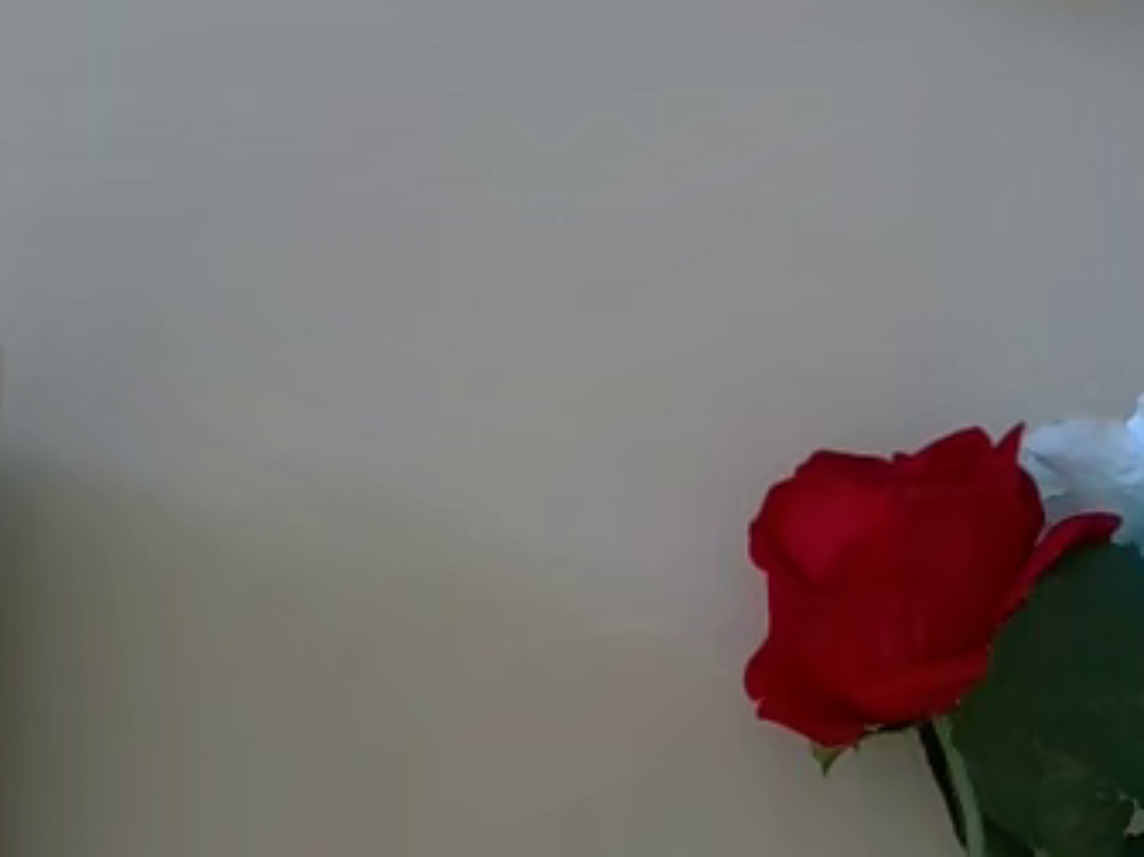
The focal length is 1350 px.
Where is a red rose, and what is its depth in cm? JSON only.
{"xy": [910, 585], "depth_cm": 29.6}
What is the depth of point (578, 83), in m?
0.355
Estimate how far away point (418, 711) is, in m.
0.339
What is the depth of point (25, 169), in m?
0.335
